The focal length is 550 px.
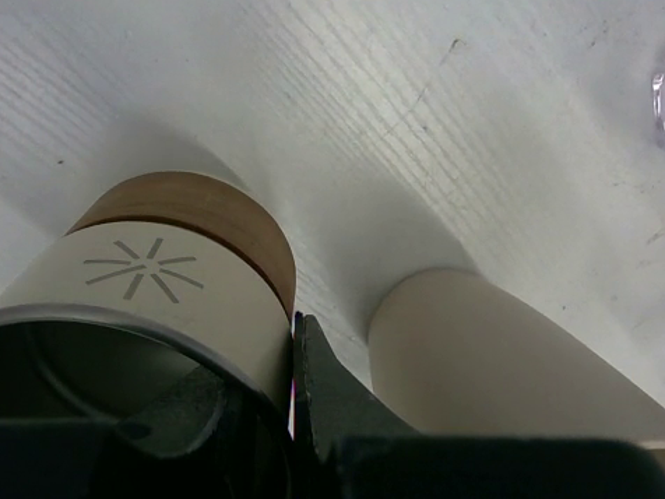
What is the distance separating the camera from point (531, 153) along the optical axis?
0.660 feet

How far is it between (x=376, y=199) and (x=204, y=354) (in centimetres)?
11.1

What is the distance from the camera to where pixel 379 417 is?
82 millimetres

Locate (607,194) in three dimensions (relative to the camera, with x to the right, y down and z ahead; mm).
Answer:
(106, -21, 216)

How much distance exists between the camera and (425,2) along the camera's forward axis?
17.0 cm

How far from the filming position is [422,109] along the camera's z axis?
18.5cm

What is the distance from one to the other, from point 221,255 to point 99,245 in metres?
0.027

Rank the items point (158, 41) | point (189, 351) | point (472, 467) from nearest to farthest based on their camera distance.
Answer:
point (472, 467), point (189, 351), point (158, 41)

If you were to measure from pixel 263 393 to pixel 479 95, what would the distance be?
132 millimetres

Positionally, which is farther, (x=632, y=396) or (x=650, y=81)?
(x=650, y=81)

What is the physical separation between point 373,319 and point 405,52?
9.7 cm

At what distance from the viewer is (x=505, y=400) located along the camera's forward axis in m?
0.132

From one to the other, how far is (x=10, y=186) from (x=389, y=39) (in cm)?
12.7

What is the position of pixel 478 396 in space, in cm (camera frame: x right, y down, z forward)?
(3.6, 3.6, 13.6)

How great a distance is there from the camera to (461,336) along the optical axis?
0.515 ft

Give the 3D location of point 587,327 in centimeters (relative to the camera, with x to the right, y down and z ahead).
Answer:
(11.3, 3.5, 24.5)

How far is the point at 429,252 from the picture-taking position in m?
0.210

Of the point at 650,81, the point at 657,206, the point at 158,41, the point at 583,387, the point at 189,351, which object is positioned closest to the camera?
the point at 189,351

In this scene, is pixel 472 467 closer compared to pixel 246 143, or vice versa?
pixel 472 467

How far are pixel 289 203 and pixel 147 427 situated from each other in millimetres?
119

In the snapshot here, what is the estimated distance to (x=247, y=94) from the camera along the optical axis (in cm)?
17.0

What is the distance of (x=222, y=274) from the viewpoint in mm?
120

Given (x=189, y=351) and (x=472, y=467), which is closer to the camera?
(x=472, y=467)
